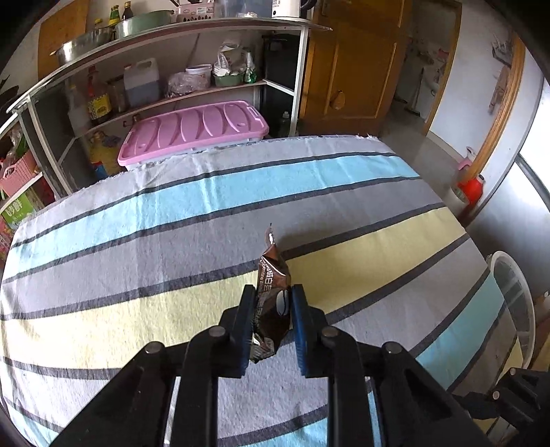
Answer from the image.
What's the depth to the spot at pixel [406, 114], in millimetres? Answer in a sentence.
The distance from the camera to the spot at pixel [406, 114] is 2190 millimetres.
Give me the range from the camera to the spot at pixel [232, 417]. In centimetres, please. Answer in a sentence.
In this image, the depth of the spot at pixel [232, 417] is roughly 8.0 centimetres.
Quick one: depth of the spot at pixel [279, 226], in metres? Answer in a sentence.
The spot at pixel [279, 226] has a depth from the camera of 0.158 metres.
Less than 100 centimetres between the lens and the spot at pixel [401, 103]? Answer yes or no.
no
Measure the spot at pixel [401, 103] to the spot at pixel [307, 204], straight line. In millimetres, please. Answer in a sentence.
The Euclidean distance from the spot at pixel [401, 103] to the spot at pixel [307, 204] measures 3249 millimetres.
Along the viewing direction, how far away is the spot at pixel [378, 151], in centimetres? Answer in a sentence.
The distance from the camera to the spot at pixel [378, 151] is 24.8 centimetres.
